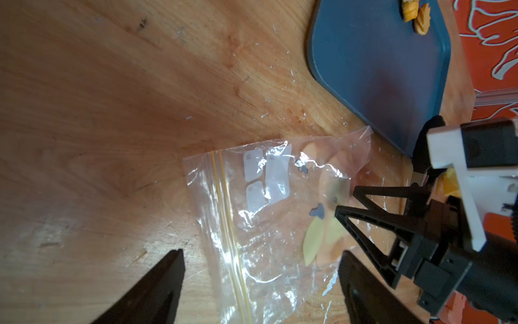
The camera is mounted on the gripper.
What distance along the pointing axis separates the jaws from the blue tray seen at x=380, y=66?
A: 125.4 centimeters
B: 21.8 centimeters
C: 70.0 centimeters
D: 39.1 centimeters
B
What translation, sideways and vertical only, points the jaws at the blue tray seen at x=380, y=66?
A: 16.6 centimeters to the left, 7.8 centimeters down
B: 16.6 centimeters to the right, 7.8 centimeters down
C: 16.6 centimeters to the left, 7.8 centimeters up
D: 16.6 centimeters to the right, 7.8 centimeters up
D
